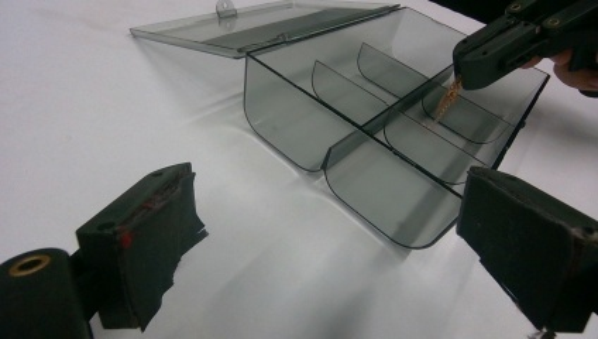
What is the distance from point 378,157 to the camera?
0.127 m

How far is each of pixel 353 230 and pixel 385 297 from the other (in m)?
0.033

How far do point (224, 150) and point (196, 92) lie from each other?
0.056 m

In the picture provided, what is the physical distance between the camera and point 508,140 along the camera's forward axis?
0.145 meters

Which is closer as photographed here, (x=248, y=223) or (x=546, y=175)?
(x=248, y=223)

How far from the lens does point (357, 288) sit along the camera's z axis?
0.127 meters

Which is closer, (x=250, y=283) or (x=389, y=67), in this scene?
(x=250, y=283)

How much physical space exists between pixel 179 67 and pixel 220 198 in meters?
0.118

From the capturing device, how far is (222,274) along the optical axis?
121 mm

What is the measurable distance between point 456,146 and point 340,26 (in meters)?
0.111

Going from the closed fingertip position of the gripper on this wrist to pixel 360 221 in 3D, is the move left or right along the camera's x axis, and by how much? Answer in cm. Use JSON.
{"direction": "right", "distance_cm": 2.1}

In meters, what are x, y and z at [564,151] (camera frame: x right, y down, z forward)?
(0.208, -0.014, 0.237)

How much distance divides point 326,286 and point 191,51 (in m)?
0.194

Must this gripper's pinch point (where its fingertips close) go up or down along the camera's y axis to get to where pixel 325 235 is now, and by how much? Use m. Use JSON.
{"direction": "down", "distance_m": 0.023}

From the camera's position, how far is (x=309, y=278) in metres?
0.126

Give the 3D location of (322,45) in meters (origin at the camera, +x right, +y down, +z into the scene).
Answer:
(0.015, -0.080, 0.197)

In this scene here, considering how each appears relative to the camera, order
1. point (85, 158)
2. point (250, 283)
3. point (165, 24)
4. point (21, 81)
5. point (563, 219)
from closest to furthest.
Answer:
point (563, 219), point (250, 283), point (85, 158), point (21, 81), point (165, 24)

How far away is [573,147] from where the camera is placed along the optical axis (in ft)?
0.803

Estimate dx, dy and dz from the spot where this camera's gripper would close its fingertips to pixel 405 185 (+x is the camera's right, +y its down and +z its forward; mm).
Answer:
(34, -1, 12)

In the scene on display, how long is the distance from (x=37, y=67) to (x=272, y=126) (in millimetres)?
150

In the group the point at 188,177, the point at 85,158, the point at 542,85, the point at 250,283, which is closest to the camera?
the point at 188,177

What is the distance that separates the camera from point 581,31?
6.37 inches

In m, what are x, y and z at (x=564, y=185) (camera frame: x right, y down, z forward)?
(0.182, 0.011, 0.208)

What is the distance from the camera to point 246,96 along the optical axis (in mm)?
166

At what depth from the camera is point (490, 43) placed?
6.97 inches

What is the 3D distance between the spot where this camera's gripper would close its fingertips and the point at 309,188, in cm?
4.6

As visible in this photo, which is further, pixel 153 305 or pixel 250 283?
pixel 250 283
